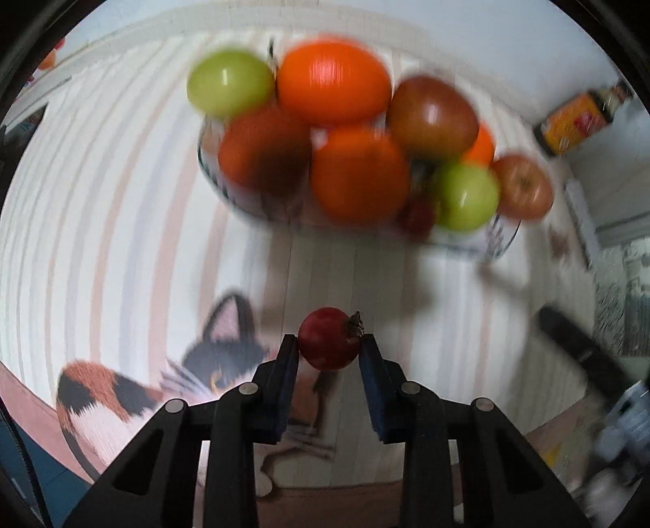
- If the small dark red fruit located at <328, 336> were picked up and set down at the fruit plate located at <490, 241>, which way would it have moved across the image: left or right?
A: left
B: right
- B: right
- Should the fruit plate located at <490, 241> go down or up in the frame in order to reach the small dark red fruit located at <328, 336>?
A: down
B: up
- A: down
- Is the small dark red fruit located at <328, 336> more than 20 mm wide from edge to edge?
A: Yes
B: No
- A: Yes
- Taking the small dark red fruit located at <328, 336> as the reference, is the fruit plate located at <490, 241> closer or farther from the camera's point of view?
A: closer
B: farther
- B: farther
